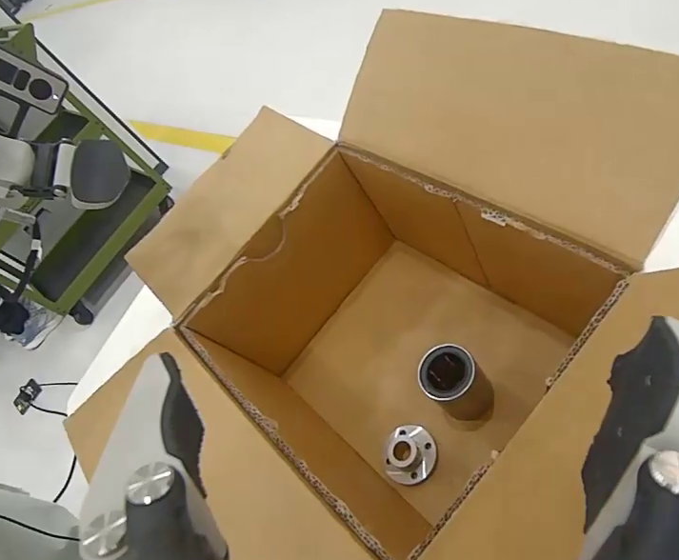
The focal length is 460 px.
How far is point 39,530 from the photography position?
0.769 metres

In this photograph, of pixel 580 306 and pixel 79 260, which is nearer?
pixel 580 306

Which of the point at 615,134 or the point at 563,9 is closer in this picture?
the point at 615,134

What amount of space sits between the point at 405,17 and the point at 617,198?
0.797 feet

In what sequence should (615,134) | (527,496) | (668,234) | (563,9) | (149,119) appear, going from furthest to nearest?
(149,119) > (563,9) > (668,234) > (615,134) > (527,496)

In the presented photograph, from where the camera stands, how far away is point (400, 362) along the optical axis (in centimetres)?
47.5

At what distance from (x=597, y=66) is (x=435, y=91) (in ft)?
0.411

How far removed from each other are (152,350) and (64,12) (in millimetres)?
5114

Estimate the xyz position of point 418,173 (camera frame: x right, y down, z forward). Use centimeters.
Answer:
(6.0, -8.4, 37.1)

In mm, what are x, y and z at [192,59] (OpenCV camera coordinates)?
(-814, -1209, 2777)

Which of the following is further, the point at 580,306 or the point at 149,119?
the point at 149,119

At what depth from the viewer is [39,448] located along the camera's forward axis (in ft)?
5.622

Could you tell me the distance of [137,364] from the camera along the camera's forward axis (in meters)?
0.421

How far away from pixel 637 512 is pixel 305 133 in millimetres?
460

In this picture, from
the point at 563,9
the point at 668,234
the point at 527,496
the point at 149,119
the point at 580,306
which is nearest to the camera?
the point at 527,496

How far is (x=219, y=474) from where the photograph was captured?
0.323m

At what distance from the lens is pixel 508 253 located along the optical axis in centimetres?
35.4

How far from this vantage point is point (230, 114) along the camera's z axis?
89.41 inches

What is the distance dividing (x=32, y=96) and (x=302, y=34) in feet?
7.330

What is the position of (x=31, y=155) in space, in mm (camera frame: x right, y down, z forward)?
(-233, -93, 386)

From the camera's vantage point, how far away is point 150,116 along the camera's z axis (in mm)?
2616

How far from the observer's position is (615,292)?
252 mm

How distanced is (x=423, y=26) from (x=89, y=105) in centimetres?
180.9
